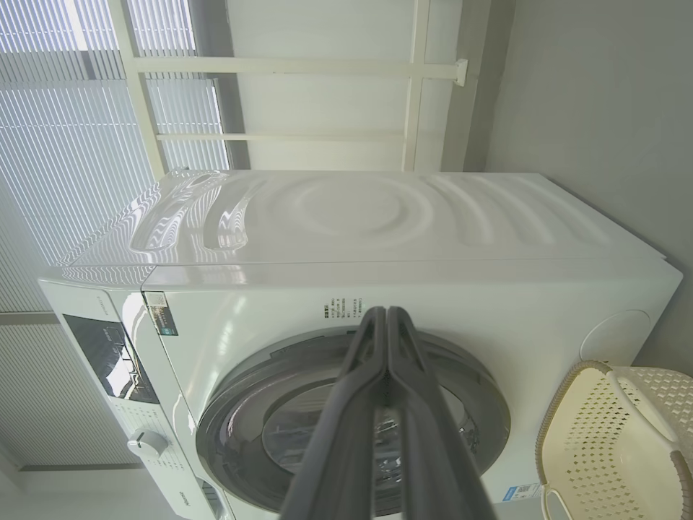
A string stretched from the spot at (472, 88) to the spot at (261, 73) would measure 66.6cm.
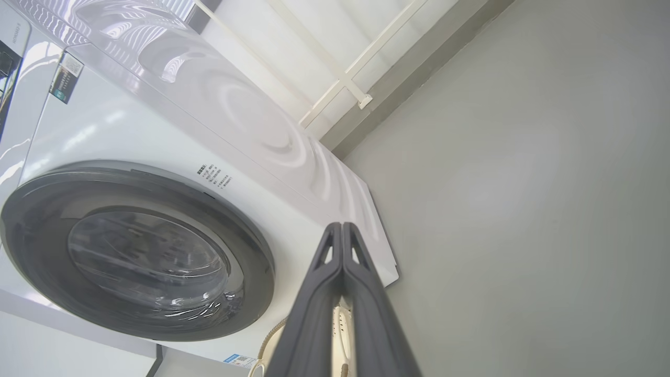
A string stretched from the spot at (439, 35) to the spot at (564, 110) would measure 73.1cm.
